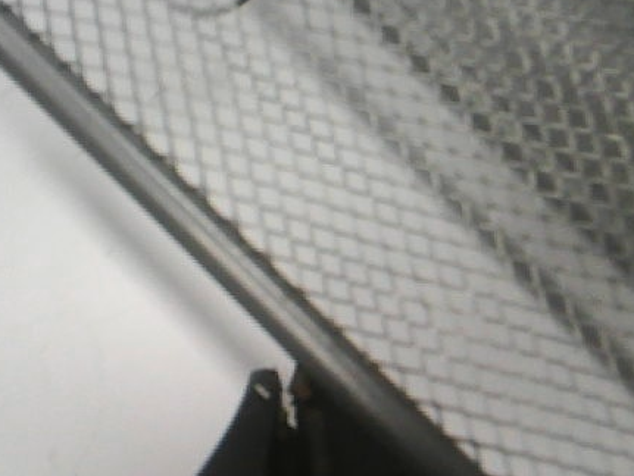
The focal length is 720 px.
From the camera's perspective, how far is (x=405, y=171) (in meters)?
0.209

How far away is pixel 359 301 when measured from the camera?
199 millimetres

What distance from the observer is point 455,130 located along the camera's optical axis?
213 mm

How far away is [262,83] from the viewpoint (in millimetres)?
212

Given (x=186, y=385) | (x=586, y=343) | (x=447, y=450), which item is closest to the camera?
(x=447, y=450)

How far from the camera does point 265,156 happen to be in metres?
0.208

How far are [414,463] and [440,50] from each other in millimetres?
144

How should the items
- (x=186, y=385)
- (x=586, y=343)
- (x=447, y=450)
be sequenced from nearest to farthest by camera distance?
(x=447, y=450) → (x=186, y=385) → (x=586, y=343)

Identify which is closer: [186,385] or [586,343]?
[186,385]

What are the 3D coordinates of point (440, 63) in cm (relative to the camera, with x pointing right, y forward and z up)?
(3.7, 21.7, 5.2)

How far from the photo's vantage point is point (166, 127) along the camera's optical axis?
0.205 meters

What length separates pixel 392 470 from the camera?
0.273 ft

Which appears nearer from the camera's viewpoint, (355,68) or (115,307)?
(115,307)

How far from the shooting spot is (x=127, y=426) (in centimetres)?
17.3

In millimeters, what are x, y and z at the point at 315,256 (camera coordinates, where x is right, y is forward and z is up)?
(0, 200, -5)

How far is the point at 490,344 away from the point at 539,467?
3.3 centimetres

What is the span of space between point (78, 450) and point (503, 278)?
12.0 centimetres

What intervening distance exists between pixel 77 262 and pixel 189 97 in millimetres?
60

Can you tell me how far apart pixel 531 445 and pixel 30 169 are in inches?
5.88

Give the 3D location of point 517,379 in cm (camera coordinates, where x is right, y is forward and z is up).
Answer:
(5.4, 20.0, -3.8)

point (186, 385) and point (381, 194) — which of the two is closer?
point (186, 385)

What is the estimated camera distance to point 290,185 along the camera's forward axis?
206 millimetres

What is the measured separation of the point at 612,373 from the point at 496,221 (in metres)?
0.052
